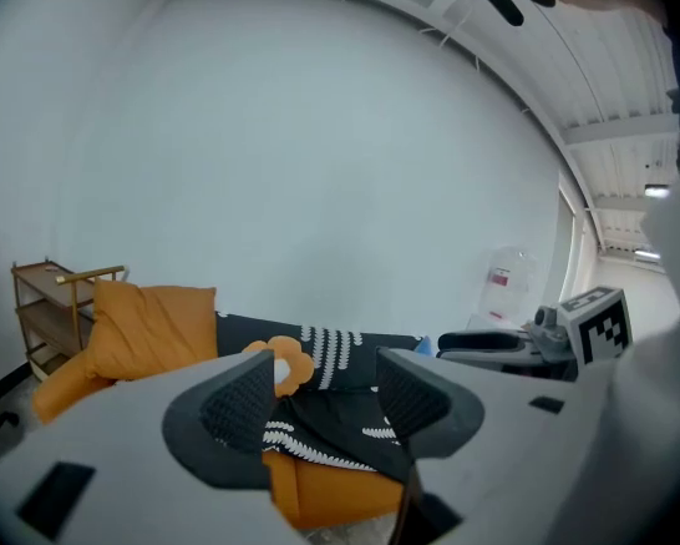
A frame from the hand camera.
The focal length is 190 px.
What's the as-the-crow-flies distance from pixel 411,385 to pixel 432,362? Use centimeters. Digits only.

1.7

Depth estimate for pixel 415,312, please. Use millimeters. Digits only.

966

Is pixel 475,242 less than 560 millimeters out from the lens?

no

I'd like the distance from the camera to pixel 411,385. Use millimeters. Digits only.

68

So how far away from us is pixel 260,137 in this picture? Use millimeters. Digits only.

632

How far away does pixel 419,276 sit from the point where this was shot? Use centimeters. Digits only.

93.1

